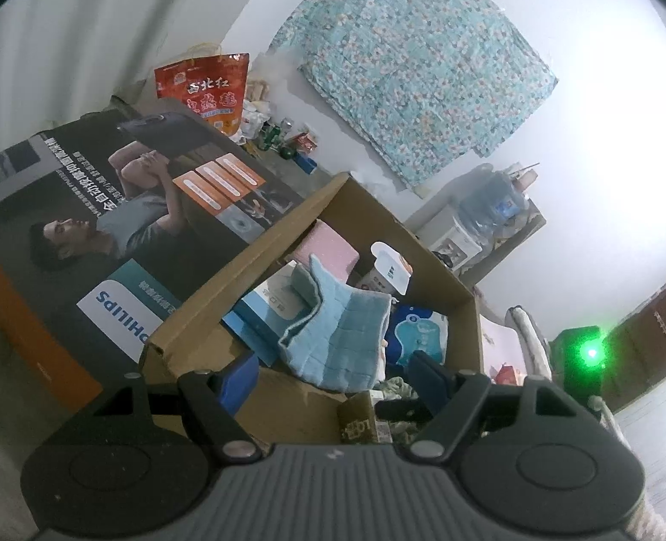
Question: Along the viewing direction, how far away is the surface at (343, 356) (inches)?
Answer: 13.5in.

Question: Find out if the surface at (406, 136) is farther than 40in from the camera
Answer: Yes.

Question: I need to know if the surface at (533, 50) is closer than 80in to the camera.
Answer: Yes.

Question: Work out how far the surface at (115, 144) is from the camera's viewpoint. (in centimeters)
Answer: 41.2cm.

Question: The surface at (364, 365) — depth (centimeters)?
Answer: 33.5cm.

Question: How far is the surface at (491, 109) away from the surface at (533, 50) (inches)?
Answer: 18.9in.

